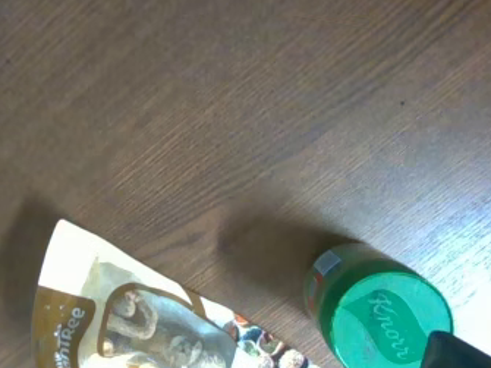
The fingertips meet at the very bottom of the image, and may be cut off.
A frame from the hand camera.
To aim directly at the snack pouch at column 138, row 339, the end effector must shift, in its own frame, down.
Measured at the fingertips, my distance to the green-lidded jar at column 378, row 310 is 19.6 centimeters.
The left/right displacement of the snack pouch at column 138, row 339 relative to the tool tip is 2.7 centimeters left.
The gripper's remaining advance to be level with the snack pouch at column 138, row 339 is 17.1 centimeters.
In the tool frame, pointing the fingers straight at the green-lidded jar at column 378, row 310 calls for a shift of 10.7 centimeters right and 9.6 centimeters down.
